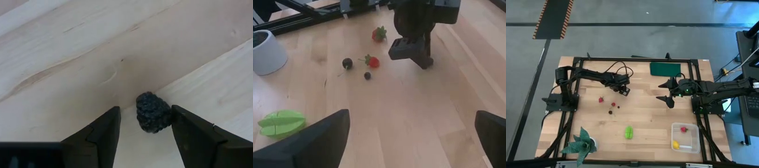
distance from fingertips to the red strawberry at 379,33: 40.3 cm
L/R offset from the jaws to the round dark berry at 347,63: left by 12.1 cm
remaining stroke from the gripper tips to the round dark berry at 347,63: 33.0 cm
